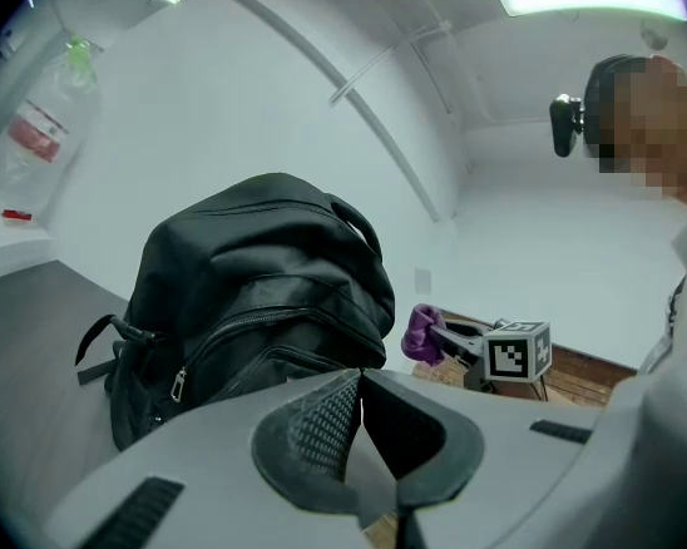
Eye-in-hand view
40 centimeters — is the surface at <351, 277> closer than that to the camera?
Yes.
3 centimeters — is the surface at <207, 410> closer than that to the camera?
No.
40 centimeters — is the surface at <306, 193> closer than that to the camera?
Yes.
